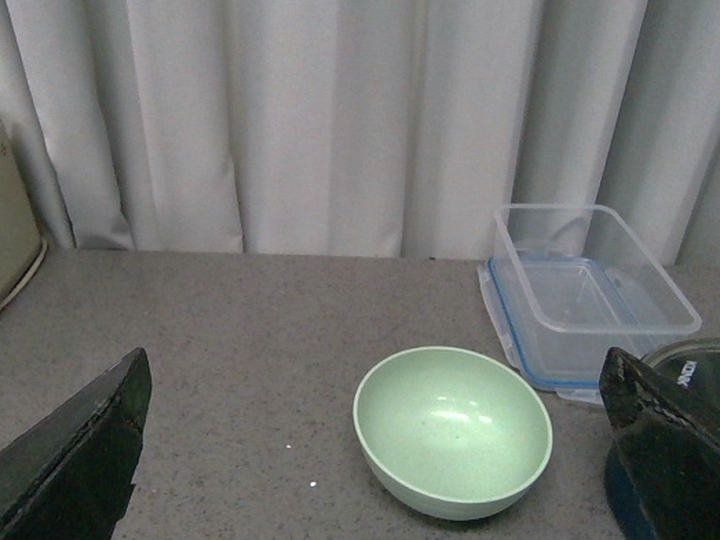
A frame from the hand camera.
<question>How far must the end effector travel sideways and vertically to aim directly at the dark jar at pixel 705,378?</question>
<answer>Right: 269 mm and down: 213 mm</answer>
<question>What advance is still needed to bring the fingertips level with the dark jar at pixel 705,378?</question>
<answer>214 mm</answer>
